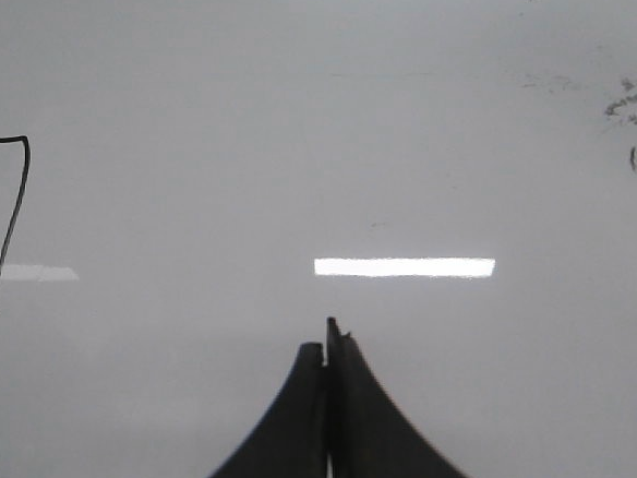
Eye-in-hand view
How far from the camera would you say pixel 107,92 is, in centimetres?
36.6 cm
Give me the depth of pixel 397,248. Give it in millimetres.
333 mm
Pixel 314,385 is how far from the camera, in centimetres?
9.2 cm
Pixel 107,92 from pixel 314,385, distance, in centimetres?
33.3 cm
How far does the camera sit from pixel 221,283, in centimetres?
34.1 cm
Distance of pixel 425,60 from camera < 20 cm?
nope
